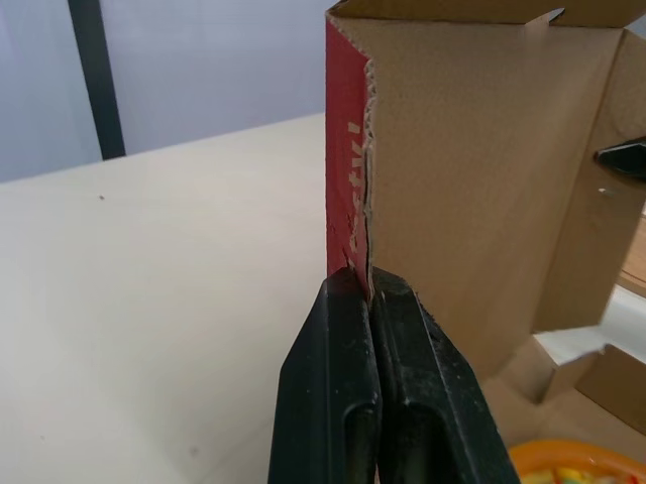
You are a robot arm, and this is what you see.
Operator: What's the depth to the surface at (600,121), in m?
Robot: 0.228 m
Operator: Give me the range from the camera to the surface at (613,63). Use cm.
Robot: 21.7 cm
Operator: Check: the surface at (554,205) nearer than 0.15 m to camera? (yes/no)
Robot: No
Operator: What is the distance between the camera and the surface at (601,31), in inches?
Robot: 7.8 in
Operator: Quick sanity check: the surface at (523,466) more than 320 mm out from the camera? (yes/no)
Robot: No
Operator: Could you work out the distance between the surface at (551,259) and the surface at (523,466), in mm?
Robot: 132 mm
